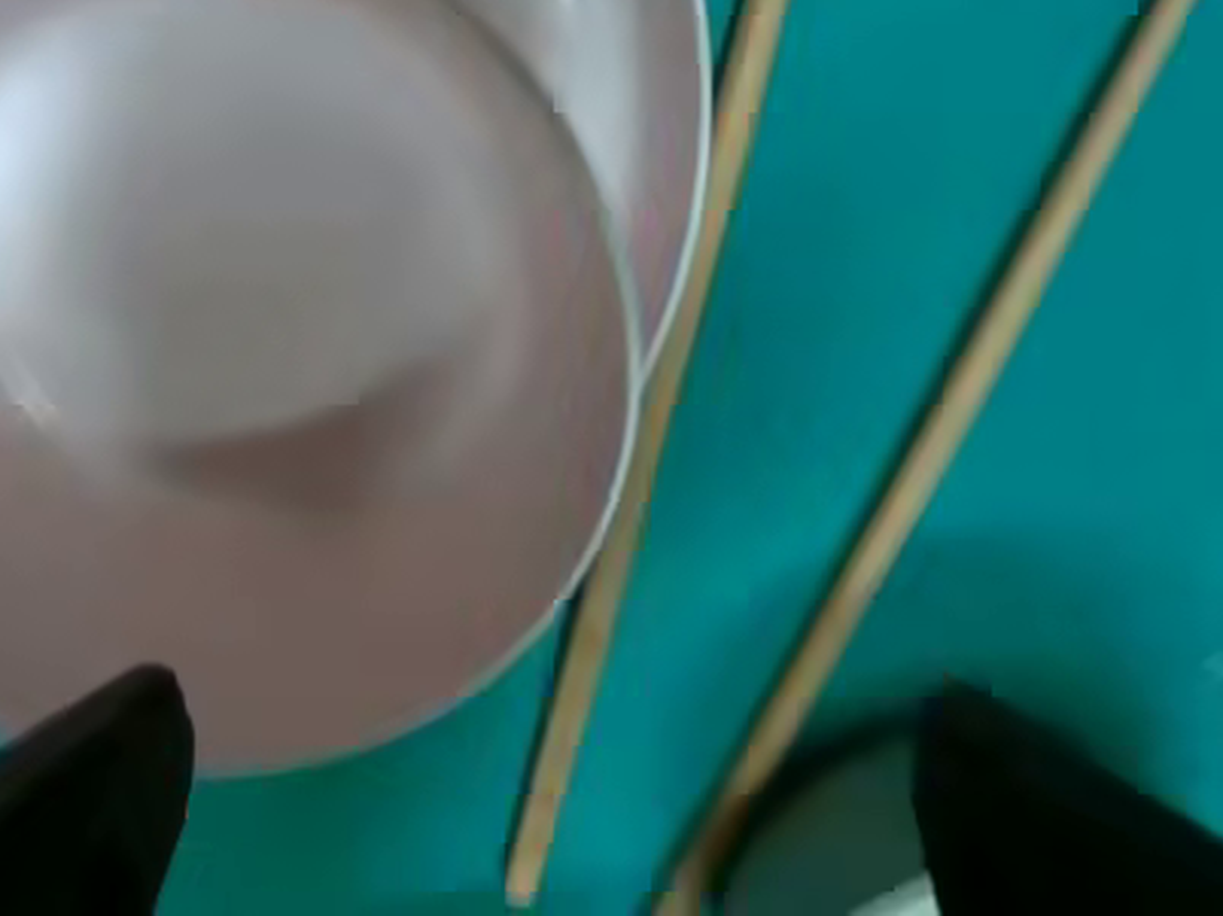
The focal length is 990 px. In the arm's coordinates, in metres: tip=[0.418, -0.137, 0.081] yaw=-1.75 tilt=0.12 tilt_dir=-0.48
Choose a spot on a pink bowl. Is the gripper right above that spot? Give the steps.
Pink bowl: at (159, 305)
Spot straight below the gripper: (535, 416)
Error right in the image ~ -0.063 m
Error up in the image ~ 0.018 m
Image right, in the arm's axes = (cos(yaw), sin(yaw)) = (cos(-1.75), sin(-1.75)) = (-0.178, -0.984)
Image up, in the arm's axes = (-sin(yaw), cos(yaw)) = (0.984, -0.178)
Move = error right * image right + error up * image up = -0.063 * (-0.178, -0.984) + 0.018 * (0.984, -0.178) = (0.029, 0.059) m
Goal = tip + move = (0.418, -0.137) + (0.029, 0.059) = (0.447, -0.078) m
Length of the move = sqrt(0.029**2 + 0.059**2) = 0.066 m
Lined up (within 0.02 m)? 0.066 >= 0.02, so no
